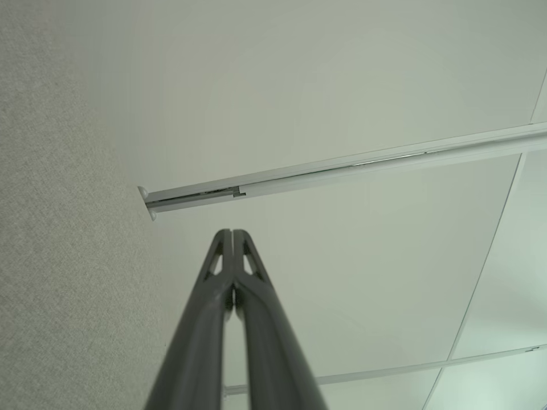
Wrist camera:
pixel <151, 291> depth (from camera): 34 cm.
the pale rail at <358, 165> depth: 78 cm.
depth of pixel <534, 15>: 66 cm.
proximity winner pixel <421, 227> vs pixel <204, 118>: Pixel <204, 118>.
camera depth of pixel <475, 213>: 90 cm.
camera-nearest of pixel <520, 381> and pixel <122, 235>: Pixel <122, 235>.
3D dist the pale rail at <358, 165> to pixel <122, 235>: 64 cm.
